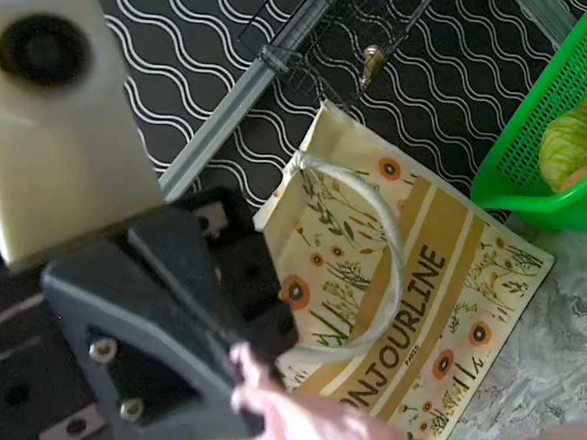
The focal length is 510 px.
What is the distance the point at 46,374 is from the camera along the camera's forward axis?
186 millimetres

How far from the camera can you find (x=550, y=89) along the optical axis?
2.094ft

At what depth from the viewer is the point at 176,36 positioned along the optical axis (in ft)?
2.346

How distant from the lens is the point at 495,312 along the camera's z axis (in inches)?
21.13

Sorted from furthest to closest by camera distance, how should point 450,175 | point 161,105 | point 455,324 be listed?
point 450,175, point 161,105, point 455,324

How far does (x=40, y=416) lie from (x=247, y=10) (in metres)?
0.620

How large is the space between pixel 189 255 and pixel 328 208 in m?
0.348

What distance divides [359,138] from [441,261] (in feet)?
0.496

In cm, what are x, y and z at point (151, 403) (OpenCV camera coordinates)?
(-4.1, 5.5, 18.0)

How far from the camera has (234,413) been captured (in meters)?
0.133

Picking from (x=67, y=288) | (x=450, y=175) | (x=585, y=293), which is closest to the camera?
(x=67, y=288)

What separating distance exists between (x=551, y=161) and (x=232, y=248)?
0.436m

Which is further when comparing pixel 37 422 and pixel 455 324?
pixel 455 324

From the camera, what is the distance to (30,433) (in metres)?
0.190

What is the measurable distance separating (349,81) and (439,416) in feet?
1.462

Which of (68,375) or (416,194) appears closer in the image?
(68,375)

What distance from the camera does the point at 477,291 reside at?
0.531 meters

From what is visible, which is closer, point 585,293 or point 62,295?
point 62,295

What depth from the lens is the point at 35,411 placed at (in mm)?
188

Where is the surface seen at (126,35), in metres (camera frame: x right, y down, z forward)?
(-0.186, -0.209, 0.709)

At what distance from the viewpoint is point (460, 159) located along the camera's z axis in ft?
2.516

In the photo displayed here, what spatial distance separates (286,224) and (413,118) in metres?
0.360

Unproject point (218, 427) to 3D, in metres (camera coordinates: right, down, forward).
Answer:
(-0.018, 0.051, 0.144)
